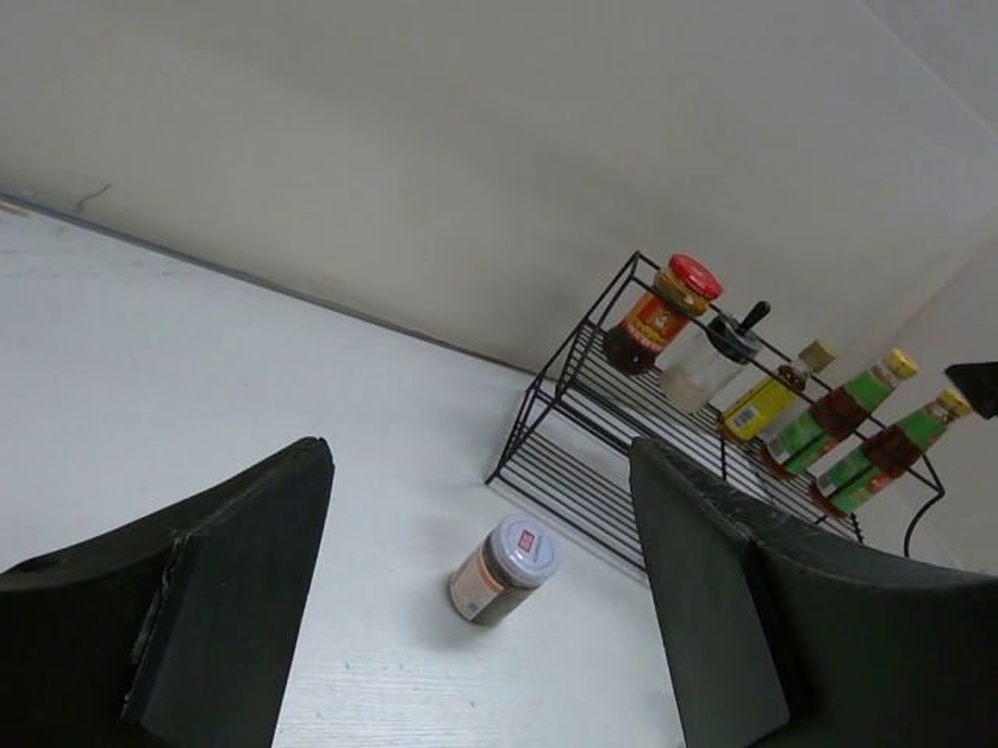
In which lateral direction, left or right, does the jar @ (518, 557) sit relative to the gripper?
right
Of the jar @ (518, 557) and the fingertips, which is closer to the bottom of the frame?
the jar @ (518, 557)
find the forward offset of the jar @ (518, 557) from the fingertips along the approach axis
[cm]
11.7
